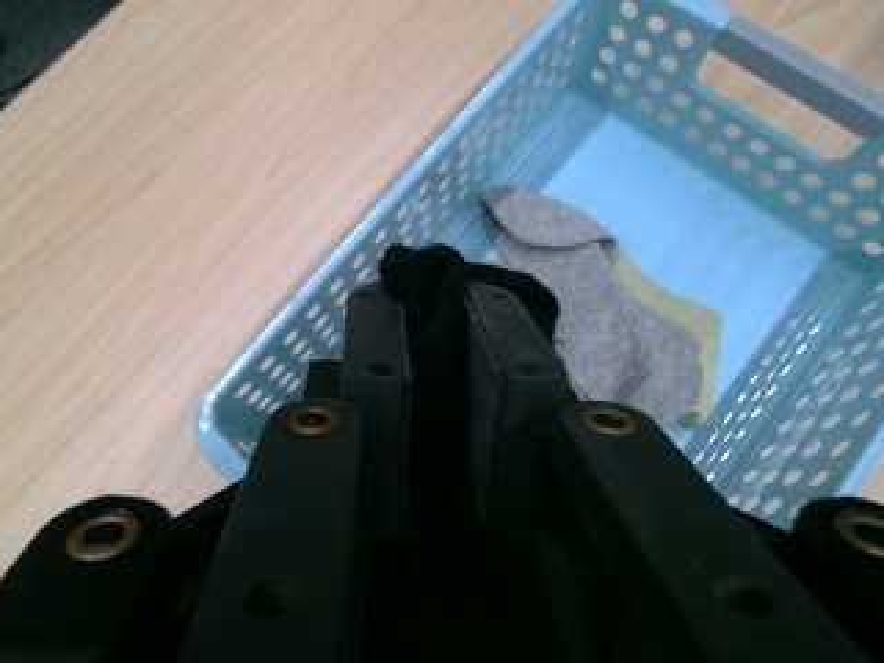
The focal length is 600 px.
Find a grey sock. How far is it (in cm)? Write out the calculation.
Position in the image: (628, 352)
Edge pixels: (497, 188), (679, 417)
Apparent span = sqrt((679 - 497)**2 + (417 - 188)**2) = 293 px
Physical span ~ 14.7 cm
Depth = focal length * physical span / apparent span = 600 * 14.7 / 293 = 30.1 cm
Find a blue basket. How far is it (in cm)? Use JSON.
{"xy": [816, 244], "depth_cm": 32.1}
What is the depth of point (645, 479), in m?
0.065
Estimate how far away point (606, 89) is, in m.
0.339
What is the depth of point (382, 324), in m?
0.100
